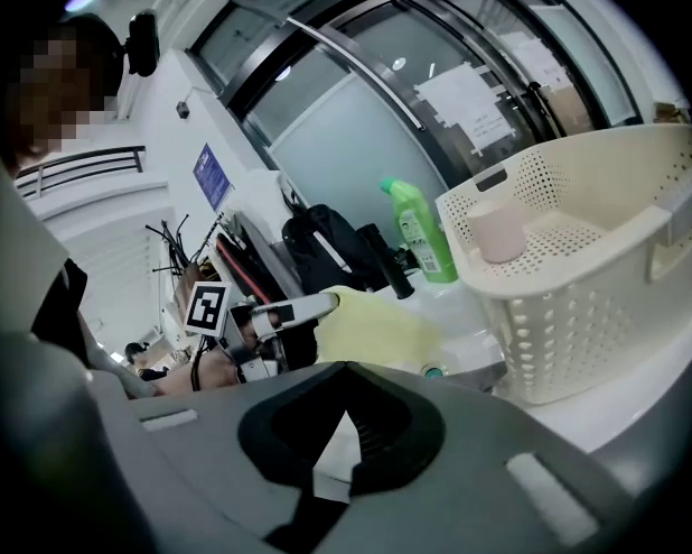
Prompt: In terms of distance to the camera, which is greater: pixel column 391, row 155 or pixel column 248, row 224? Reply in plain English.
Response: Pixel column 391, row 155, I'd say.

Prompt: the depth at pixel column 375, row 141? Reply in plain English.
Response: It's roughly 36.5 in from the lens.

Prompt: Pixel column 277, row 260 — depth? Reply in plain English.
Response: 28.6 in or so.

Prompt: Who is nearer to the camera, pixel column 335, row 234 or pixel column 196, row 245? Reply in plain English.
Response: Pixel column 335, row 234.

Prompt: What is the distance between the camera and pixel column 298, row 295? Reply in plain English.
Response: Roughly 29.5 in from the viewpoint.

